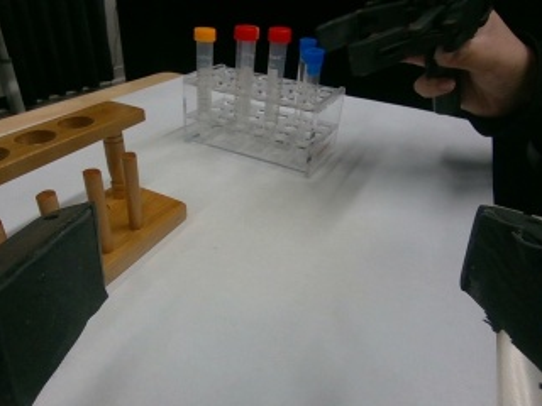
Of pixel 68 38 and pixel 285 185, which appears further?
pixel 68 38

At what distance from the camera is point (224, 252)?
265mm

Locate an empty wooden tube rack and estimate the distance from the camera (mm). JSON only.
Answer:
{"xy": [16, 170], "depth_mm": 183}

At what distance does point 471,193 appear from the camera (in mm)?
370

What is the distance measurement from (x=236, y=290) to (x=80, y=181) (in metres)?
0.19

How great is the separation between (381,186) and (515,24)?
573 millimetres

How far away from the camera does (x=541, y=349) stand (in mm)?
72

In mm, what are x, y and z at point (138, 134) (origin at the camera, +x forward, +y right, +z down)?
(426, -158, -81)

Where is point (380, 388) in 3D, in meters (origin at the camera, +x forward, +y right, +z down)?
(0.190, 0.055, 0.094)

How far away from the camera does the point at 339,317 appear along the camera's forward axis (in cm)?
22.6

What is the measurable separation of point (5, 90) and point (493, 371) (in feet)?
6.29

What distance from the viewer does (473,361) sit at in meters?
0.21

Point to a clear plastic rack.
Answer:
(261,127)

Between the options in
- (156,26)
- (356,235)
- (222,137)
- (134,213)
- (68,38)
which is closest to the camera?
(134,213)

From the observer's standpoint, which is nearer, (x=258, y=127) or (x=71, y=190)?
(x=71, y=190)

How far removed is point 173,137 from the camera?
0.43 m

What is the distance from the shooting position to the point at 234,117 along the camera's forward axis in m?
0.39

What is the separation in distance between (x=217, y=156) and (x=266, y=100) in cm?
8.1

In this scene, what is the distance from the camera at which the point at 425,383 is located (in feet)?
0.64
